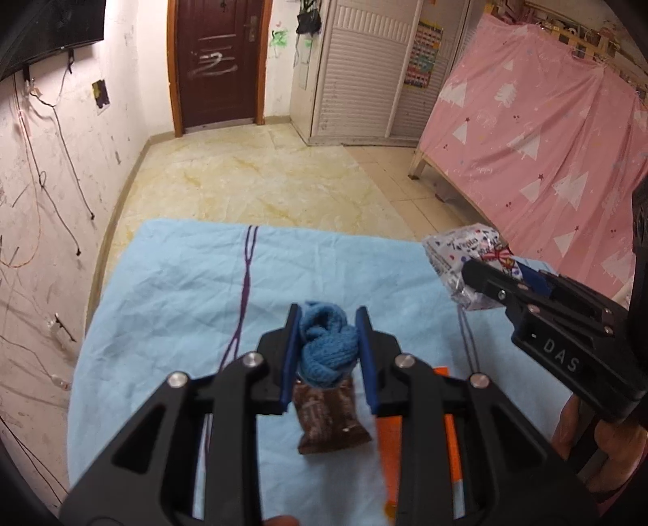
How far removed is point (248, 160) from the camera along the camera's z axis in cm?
172.1

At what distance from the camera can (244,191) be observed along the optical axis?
147.3 centimetres

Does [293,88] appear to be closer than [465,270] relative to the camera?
No

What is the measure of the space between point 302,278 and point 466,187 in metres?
1.54

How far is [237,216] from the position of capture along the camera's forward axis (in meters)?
1.32

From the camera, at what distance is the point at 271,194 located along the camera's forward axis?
4.880ft

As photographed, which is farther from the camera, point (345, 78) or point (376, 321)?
point (345, 78)

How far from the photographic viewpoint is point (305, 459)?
12.3cm

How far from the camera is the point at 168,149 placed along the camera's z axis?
174.9cm

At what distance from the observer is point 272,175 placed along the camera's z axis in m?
1.62

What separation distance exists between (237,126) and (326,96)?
100.8cm

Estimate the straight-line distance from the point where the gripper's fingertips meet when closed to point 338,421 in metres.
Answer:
0.07

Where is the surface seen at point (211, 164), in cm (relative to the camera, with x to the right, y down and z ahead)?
(-86.8, -68.0, 163.4)

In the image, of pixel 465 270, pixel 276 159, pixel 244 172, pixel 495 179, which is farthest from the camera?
pixel 276 159

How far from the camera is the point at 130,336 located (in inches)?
5.85

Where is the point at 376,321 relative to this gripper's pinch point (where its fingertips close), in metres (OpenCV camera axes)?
(0.041, 0.020, 0.070)

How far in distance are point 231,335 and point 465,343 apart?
203 mm

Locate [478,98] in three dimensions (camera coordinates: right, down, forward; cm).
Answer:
(94.6, -98.6, 112.0)

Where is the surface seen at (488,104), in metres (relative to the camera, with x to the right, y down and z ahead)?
(0.982, -0.923, 1.080)

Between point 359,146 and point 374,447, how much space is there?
89.53 inches

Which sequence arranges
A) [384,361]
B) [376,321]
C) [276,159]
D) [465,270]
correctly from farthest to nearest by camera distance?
1. [276,159]
2. [376,321]
3. [465,270]
4. [384,361]

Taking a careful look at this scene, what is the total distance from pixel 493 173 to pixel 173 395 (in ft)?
5.31

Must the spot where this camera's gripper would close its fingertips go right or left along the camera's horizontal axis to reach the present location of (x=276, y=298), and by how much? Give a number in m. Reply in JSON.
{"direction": "left", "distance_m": 0.041}

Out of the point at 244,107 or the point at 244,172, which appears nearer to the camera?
the point at 244,172

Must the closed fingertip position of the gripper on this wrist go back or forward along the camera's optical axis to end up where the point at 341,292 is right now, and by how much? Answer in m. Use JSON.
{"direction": "forward", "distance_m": 0.083}

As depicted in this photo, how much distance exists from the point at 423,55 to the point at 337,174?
1426 millimetres

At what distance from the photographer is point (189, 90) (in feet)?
5.42
